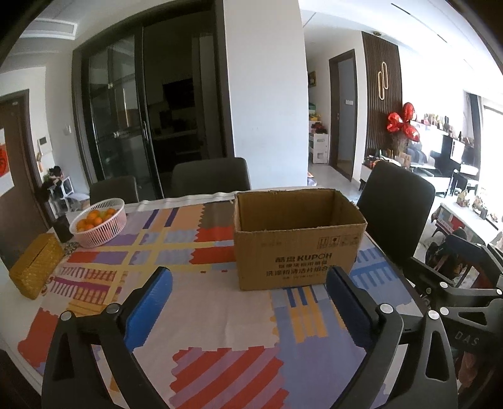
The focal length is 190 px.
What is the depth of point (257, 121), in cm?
134.2
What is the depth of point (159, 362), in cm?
23.2
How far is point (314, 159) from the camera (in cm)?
352.8
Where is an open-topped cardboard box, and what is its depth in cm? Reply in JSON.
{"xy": [299, 255], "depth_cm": 31.7}
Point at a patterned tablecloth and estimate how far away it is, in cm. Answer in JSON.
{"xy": [204, 298], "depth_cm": 36.0}
